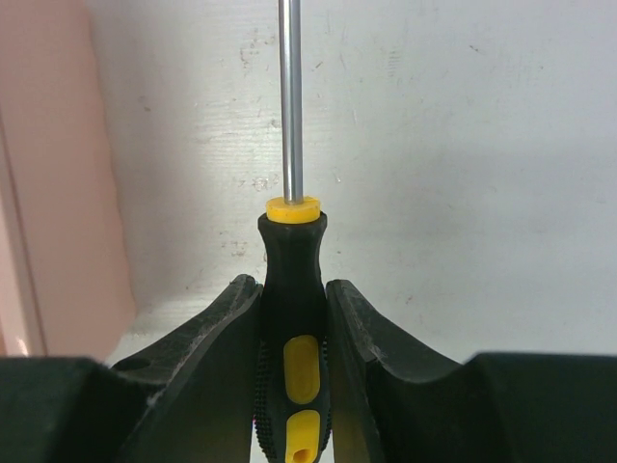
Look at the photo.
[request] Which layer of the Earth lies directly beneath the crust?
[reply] The mantle.
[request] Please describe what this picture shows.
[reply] A black and yellow screwdriver with a metal shaft is held between two dark gripper fingers above a scuffed, pale surface, with a pinkish object at the left edge.
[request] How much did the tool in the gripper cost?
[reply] The photo does not indicate what the tool cost.
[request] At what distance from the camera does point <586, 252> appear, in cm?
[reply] 30 cm
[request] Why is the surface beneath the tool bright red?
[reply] The surface is not bright red; it is a pale, whitish grey.
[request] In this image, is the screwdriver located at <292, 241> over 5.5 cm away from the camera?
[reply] Yes
